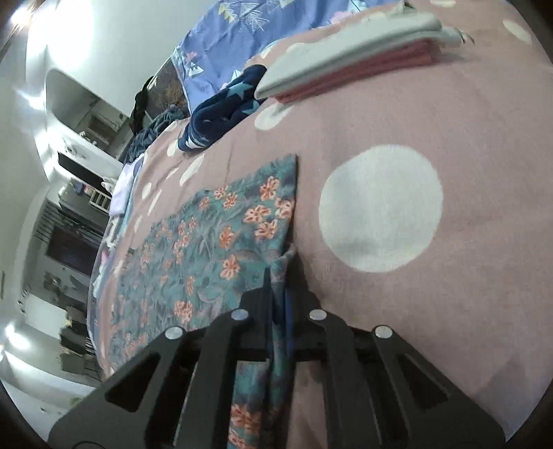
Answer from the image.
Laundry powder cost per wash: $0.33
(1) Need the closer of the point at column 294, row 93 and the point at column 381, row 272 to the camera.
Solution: Pretty sure it's the point at column 381, row 272.
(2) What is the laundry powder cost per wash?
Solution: $0.33
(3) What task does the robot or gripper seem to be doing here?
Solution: It seems to be handling or folding a piece of floral fabric laid out on a bed.
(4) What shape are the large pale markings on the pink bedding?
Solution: Round dots
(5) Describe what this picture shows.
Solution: A dark gripper reaches over a pink polka-dot bed cover at a teal floral cloth, with other fabrics, some folded, lying further back.
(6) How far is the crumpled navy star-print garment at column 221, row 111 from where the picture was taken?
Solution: Looks like 0.35 meters.
